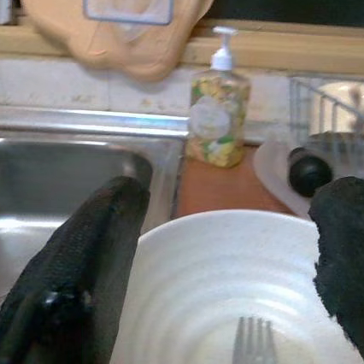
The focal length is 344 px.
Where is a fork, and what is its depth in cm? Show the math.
Location: (254, 343)
Opposite edges: (235, 340), (273, 340)
Size in the image = 273 - 235 = 38 px
Physical size ≈ 2.3 cm
Depth = focal length * physical size / size in the image = 344 * 2.3 / 38 = 20.8 cm
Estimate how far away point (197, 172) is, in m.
0.460
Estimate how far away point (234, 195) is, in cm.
40.7
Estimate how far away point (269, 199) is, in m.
0.401
